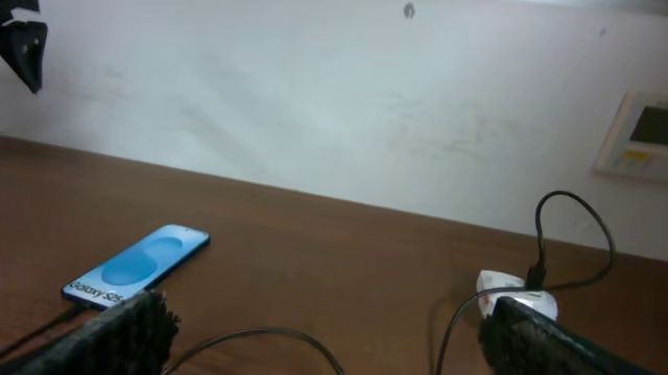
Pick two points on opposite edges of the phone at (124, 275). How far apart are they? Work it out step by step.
Real size ≈ 15.9 cm
Opposite edges: (79, 303), (198, 231)
Size in the image = √((198 - 79)² + (303 - 231)²) = 139 px
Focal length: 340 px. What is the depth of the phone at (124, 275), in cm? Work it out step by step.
Depth = focal length · real size / size in the image = 340 · 15.9 / 139 = 38.9 cm
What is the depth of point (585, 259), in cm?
55.5
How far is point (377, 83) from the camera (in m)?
0.568
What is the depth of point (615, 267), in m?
0.545
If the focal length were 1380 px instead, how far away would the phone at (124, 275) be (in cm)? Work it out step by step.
Depth = focal length · real size / size in the image = 1380 · 15.9 / 139 = 157.9 cm
